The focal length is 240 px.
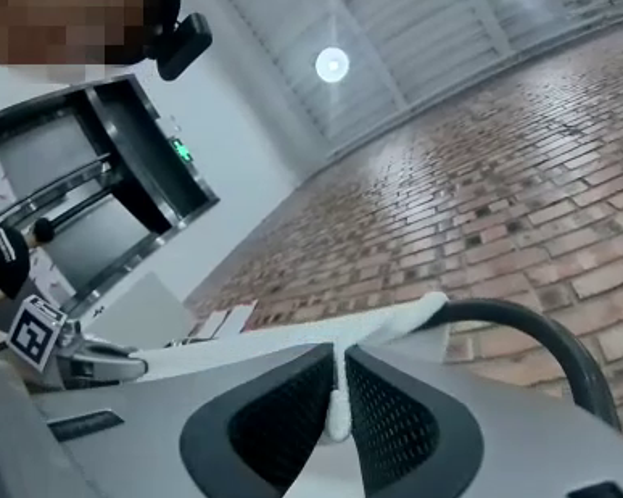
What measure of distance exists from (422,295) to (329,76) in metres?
3.636

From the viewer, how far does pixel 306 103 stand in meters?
4.023

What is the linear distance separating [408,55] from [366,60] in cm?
69.6

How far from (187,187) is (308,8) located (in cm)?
358.5

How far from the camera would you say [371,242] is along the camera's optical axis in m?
0.882

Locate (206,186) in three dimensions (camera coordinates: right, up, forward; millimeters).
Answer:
(-1225, 703, 2682)

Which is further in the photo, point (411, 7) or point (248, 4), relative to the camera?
point (248, 4)

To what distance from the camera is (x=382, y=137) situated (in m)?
2.922

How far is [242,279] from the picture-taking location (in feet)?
5.025

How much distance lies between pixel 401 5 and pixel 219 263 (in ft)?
14.851

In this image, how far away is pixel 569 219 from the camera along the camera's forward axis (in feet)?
1.164

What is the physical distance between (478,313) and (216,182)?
3.063 metres

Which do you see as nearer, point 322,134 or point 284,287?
point 284,287

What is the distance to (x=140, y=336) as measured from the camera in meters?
1.122

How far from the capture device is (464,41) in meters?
2.459

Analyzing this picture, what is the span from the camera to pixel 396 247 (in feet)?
2.456

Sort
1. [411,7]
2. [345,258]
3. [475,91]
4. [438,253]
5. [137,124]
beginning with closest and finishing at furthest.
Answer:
[438,253] < [345,258] < [475,91] < [137,124] < [411,7]

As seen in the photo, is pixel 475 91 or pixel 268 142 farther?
pixel 268 142

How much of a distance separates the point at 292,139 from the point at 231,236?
226.3 cm

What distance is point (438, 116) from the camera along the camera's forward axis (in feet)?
6.475

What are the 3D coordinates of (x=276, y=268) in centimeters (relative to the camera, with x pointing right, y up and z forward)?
(-19.1, -10.5, 131.7)

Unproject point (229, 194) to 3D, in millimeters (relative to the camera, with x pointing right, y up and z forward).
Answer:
(-1029, 662, 2926)

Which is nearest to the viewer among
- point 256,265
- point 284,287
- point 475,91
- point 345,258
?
point 345,258
